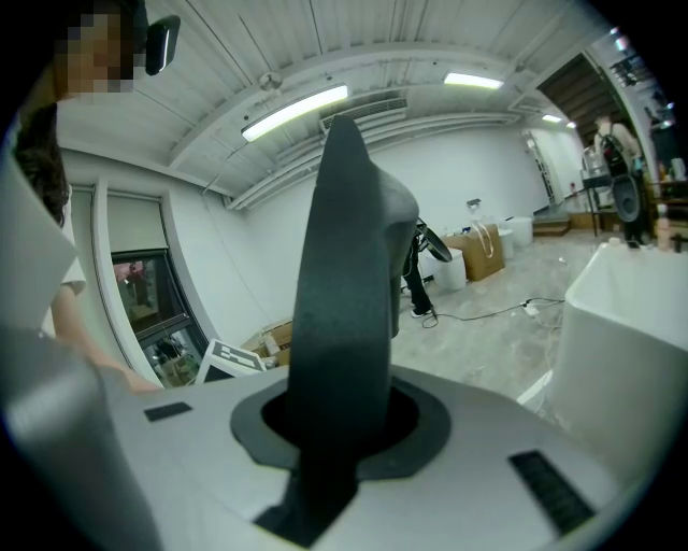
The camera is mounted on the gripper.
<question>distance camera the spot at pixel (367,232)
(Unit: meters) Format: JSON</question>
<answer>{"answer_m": 0.063}</answer>
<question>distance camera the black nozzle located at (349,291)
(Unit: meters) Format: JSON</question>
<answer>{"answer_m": 0.061}</answer>
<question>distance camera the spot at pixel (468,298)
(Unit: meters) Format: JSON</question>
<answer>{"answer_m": 1.588}</answer>
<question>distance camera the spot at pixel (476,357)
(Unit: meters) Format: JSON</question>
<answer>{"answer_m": 0.883}</answer>
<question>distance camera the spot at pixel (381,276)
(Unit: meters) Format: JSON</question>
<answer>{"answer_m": 0.062}</answer>
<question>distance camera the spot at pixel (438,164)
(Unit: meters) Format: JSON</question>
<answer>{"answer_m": 2.250}</answer>
